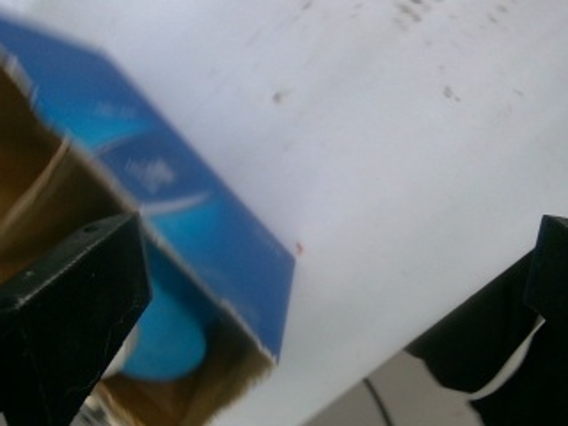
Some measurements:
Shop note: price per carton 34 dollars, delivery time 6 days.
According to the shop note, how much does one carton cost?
34 dollars
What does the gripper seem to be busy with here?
Reaching toward an open box
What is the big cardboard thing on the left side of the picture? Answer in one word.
Box
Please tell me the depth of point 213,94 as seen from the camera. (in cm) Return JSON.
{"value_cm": 33.3}
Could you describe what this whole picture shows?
An open blue cardboard box with a brown inside sits on a white, slightly marked surface, with a bright blue rounded object visible in it. Dark gripper jaws come in from the left and right edges. Beyond the surface's edge at the bottom right are a black shape with a pale strip and a dark cord.
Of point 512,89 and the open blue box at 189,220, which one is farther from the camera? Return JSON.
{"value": "point 512,89"}
